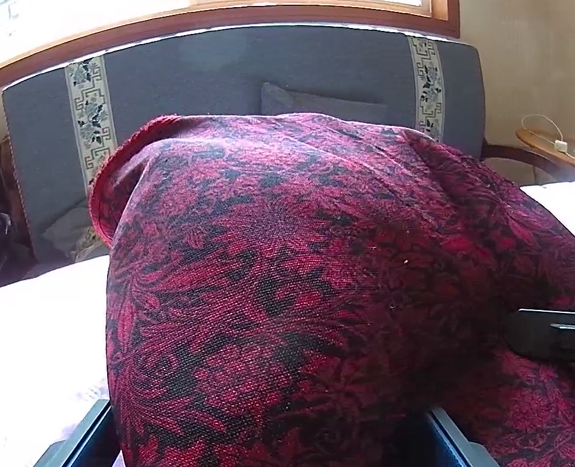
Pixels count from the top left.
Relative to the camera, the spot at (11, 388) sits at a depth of 15.7 cm.
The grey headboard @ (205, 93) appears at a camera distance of 97.6 cm.
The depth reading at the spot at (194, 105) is 98.3 cm.
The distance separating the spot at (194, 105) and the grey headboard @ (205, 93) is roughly 4.4 cm.
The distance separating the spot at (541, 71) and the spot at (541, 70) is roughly 0.8 cm.
